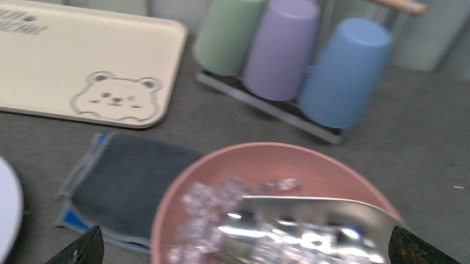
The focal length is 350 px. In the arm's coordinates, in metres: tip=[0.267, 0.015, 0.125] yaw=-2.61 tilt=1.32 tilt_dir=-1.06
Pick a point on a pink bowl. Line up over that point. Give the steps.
Pink bowl: pixel (179, 179)
Where the gripper would land: below the picture
Error right in the picture ≈ -0.022 m
Error up in the picture ≈ 0.135 m
Picture right, in the arm's axes = (cos(yaw), sin(yaw)) = (cos(-2.61), sin(-2.61)) = (-0.862, -0.507)
Picture up, in the arm's axes = (-sin(yaw), cos(yaw)) = (0.507, -0.862)
Move = error right · picture right + error up · picture up = -0.022 · (-0.862, -0.507) + 0.135 · (0.507, -0.862) = (0.087, -0.105) m
Goal = tip + move = (0.267, 0.015) + (0.087, -0.105) = (0.354, -0.090) m
Distance to move = √(0.087² + (-0.105)²) = 0.136 m
Lined up before the move (within 0.02 m)? 0.136 ≥ 0.02, so no
